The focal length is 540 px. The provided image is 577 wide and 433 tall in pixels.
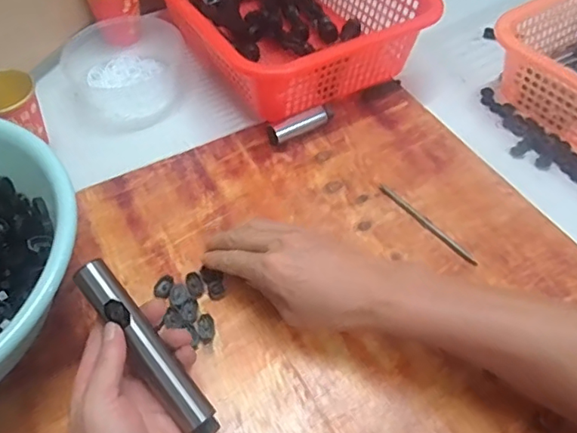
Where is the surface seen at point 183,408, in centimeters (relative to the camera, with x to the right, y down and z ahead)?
(-7.4, 13.4, 37.5)

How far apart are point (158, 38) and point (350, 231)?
38.0 centimetres

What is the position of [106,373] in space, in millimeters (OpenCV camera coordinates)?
(-121, 104, 348)

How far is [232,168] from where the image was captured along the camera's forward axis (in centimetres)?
56.5

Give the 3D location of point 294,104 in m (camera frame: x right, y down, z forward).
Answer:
(0.005, -0.122, 0.591)

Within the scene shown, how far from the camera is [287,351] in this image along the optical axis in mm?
443

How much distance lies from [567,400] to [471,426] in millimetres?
73

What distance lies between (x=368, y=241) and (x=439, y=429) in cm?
17.1

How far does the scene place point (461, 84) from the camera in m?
0.687

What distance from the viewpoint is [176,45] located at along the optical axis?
27.15 inches

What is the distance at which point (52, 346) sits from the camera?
1.425 feet

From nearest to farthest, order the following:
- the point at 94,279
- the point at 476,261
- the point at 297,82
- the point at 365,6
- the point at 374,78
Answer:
1. the point at 94,279
2. the point at 476,261
3. the point at 297,82
4. the point at 374,78
5. the point at 365,6

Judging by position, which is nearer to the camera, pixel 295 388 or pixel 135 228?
pixel 295 388

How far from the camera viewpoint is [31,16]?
615 millimetres

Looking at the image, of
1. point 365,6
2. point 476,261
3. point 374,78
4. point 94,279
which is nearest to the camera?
point 94,279

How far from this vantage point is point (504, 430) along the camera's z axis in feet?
1.357

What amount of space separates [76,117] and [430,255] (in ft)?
1.380

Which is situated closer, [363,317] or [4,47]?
[363,317]

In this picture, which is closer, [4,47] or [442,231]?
[442,231]

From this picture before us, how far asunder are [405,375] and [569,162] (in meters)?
0.314

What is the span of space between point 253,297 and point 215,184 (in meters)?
0.140

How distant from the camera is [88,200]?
1.747 ft

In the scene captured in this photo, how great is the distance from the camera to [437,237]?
0.517 m
